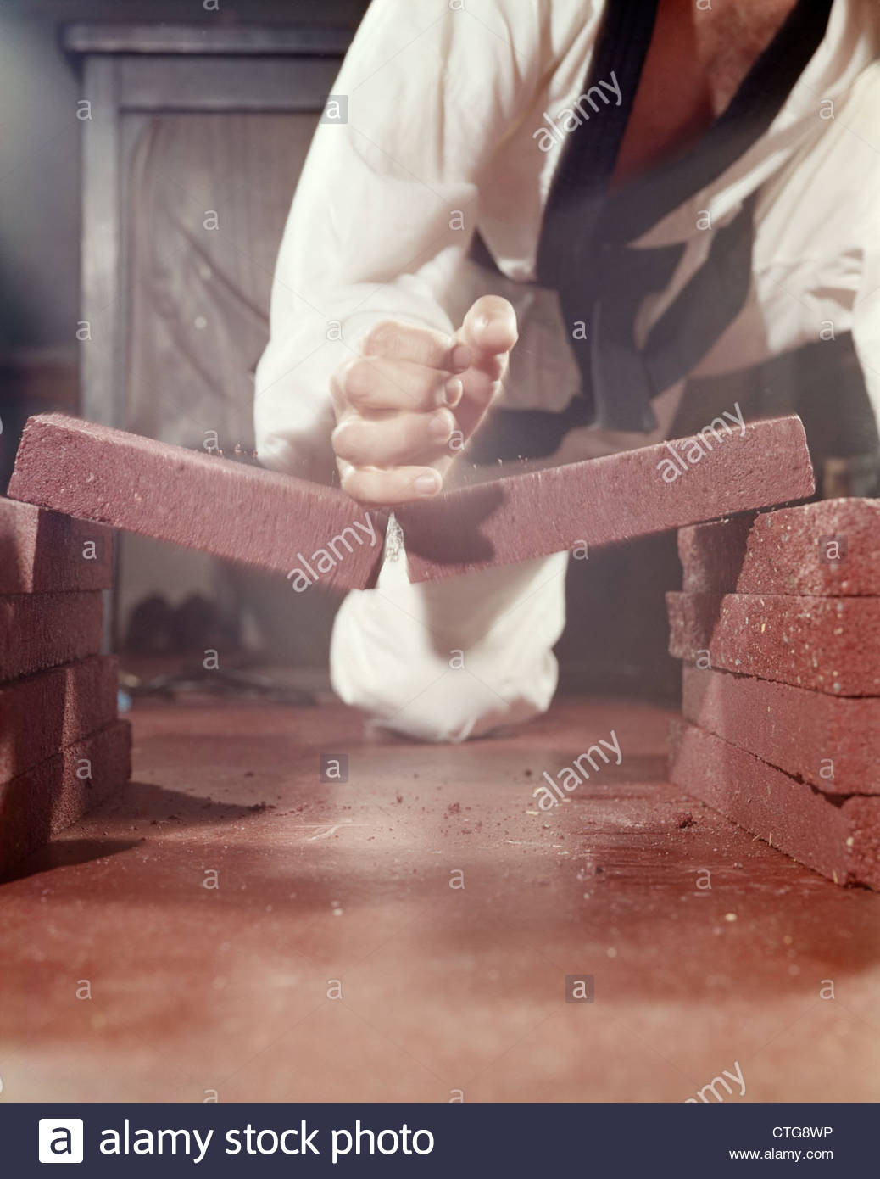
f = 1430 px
Q1. Measure longest side of the red brick at pixel (428, 526). A rough figure will do. Answer in a sentence.
A1. The actual length of the red brick at pixel (428, 526) is close to 380mm.

